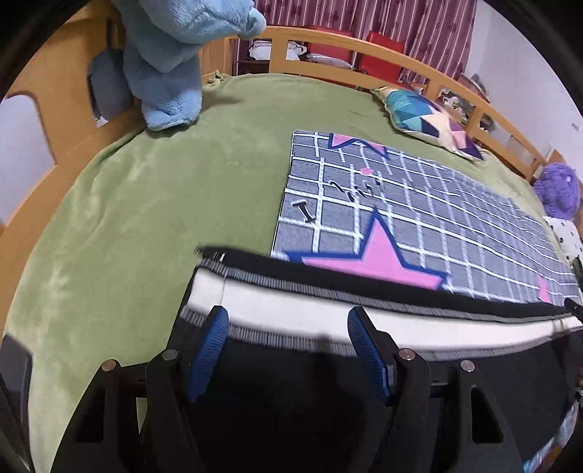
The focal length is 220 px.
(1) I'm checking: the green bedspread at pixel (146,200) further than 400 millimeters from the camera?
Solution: No
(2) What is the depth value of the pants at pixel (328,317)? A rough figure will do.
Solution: The pants at pixel (328,317) appear at a camera distance of 161 millimeters.
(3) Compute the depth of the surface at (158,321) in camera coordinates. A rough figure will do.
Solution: The surface at (158,321) sits 155 millimeters from the camera.
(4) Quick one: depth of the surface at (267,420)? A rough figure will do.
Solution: The distance from the camera to the surface at (267,420) comes out to 113 millimeters.
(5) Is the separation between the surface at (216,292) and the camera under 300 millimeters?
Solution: Yes
